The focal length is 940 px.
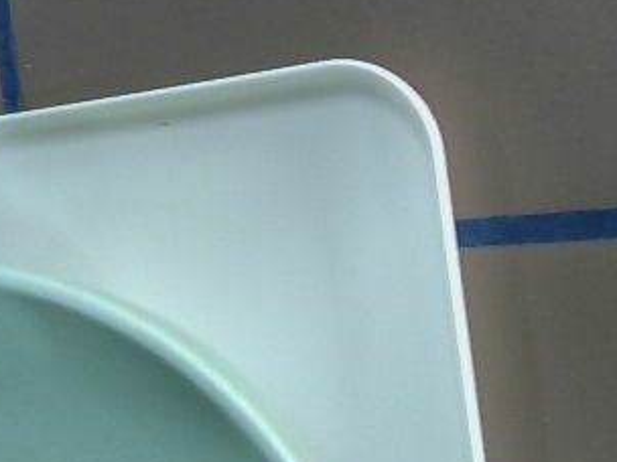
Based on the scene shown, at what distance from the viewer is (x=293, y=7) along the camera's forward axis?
0.325 m

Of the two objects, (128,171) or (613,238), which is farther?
(128,171)

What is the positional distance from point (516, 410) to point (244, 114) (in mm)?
137

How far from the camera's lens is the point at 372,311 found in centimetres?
32.3

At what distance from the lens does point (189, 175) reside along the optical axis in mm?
347

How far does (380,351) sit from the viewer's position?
1.063 feet

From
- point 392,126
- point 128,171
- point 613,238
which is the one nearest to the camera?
point 613,238

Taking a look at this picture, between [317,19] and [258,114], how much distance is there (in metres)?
0.040

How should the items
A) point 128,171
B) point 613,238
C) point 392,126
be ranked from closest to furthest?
point 613,238 < point 392,126 < point 128,171

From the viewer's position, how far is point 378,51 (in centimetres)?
31.4

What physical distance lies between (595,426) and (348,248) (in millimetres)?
97

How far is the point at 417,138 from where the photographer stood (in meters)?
0.310

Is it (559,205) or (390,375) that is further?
(390,375)

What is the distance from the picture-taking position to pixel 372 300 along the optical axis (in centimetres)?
32.3

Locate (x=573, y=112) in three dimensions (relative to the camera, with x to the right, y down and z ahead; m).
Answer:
(0.083, -0.037, 0.292)

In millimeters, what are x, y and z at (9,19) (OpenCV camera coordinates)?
(-122, -86, 376)

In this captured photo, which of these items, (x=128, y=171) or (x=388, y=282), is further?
(x=128, y=171)

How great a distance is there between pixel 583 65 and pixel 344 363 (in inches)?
5.04

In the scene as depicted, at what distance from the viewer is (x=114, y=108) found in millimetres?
353

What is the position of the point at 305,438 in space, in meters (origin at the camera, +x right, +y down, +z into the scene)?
(-0.001, 0.073, 0.338)

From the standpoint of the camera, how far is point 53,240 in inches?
14.81

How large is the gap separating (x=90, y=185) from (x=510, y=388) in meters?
0.175

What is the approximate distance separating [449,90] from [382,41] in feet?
0.094
